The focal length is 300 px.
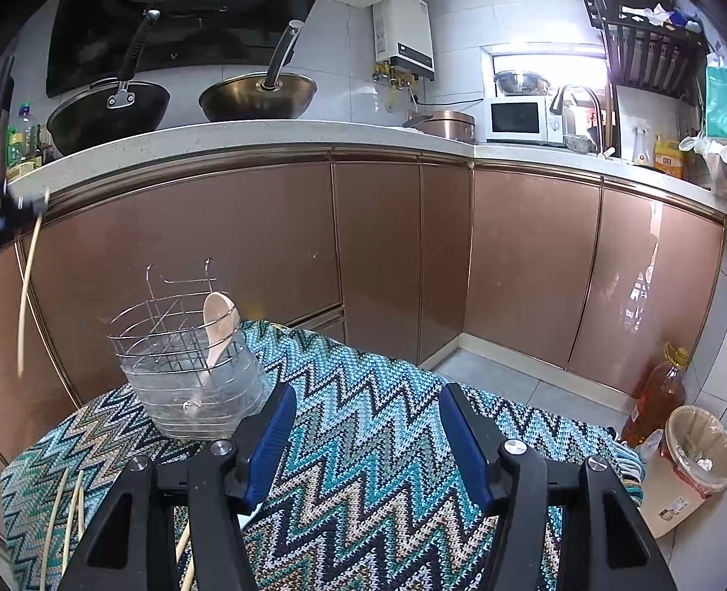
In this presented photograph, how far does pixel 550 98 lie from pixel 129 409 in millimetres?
1732

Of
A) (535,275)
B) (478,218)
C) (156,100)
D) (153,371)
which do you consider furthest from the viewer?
(478,218)

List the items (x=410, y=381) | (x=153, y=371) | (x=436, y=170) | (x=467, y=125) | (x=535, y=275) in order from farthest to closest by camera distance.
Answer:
1. (x=467, y=125)
2. (x=535, y=275)
3. (x=436, y=170)
4. (x=410, y=381)
5. (x=153, y=371)

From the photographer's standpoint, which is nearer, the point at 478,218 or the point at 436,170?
the point at 436,170

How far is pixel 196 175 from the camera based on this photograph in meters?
0.375

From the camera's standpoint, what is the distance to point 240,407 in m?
0.251

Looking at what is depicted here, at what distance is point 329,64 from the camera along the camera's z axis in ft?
3.371

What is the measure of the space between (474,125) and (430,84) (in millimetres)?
404

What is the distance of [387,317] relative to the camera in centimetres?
79.3

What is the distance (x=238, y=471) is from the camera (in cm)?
6.1

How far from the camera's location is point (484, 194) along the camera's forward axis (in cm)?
92.4

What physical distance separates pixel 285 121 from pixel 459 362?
1.027m

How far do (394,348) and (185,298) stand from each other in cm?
59.4

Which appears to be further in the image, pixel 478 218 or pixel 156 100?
pixel 478 218

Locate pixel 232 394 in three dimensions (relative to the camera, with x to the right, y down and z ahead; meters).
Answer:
(-0.119, 0.088, 0.243)

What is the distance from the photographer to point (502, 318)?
1.018 meters

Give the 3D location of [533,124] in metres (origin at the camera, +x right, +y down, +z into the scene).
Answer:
(0.796, -0.826, 1.085)

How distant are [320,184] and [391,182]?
0.674 feet

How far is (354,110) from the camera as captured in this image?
1.202 meters

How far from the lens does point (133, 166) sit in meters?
0.297

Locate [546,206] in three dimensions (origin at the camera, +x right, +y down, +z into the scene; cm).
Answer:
(56.5, -28.3, 77.8)

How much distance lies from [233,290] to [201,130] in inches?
10.57

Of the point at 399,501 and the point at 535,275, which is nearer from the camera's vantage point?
the point at 399,501
